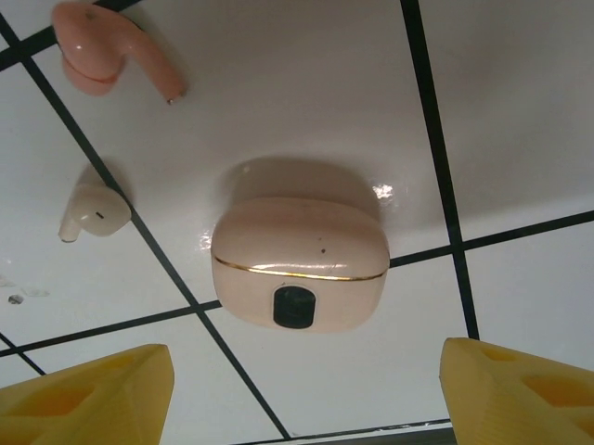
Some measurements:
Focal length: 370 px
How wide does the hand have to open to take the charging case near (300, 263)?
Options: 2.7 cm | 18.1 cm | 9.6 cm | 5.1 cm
5.1 cm

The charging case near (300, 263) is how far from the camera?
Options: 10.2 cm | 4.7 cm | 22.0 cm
10.2 cm

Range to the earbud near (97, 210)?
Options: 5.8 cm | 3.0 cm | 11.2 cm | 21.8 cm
11.2 cm

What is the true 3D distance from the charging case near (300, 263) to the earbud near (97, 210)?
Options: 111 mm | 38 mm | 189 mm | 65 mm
65 mm

